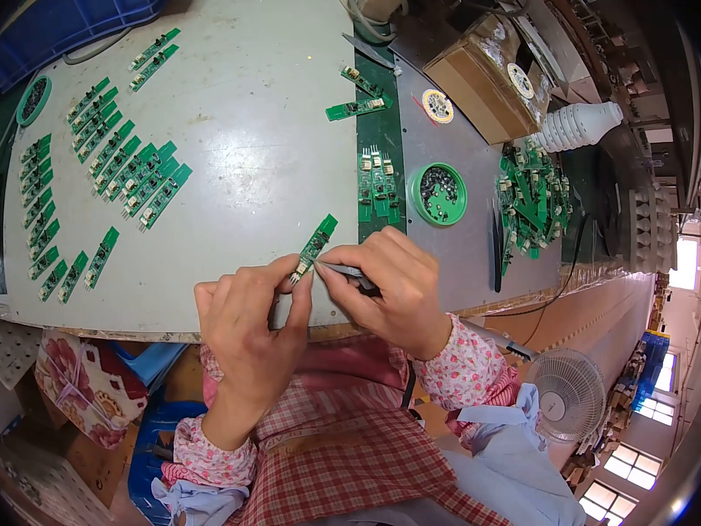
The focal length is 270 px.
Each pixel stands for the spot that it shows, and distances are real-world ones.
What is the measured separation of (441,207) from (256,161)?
19.1 cm

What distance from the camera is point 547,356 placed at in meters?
0.632

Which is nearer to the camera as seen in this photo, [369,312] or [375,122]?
[369,312]

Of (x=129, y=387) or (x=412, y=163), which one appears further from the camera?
(x=129, y=387)

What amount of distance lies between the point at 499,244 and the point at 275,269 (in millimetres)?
273

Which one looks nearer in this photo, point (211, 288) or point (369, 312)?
point (211, 288)

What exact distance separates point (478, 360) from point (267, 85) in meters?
0.336

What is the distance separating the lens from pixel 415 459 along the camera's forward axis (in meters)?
0.205

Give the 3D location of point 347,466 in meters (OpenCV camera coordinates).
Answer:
(-0.001, 0.185, 0.194)

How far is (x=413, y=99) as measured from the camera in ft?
0.844

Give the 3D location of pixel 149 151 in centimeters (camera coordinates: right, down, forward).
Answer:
(-17.5, -9.7, 17.2)

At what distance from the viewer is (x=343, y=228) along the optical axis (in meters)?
0.238

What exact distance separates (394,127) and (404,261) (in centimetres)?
15.1

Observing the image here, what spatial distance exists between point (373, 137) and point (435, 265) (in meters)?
0.136

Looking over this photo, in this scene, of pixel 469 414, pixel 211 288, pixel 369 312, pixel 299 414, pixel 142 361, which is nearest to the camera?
pixel 211 288

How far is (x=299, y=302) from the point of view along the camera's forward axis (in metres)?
0.212

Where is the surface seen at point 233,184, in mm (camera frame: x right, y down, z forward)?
(-97, -66, 203)

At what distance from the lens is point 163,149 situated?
17.6cm

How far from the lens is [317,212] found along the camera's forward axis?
230mm

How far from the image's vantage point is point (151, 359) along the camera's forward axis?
520 millimetres

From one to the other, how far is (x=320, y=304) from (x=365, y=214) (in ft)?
0.304

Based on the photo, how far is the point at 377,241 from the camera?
202 millimetres

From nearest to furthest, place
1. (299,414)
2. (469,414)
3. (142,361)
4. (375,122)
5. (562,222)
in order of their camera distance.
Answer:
(375,122) < (469,414) < (299,414) < (562,222) < (142,361)
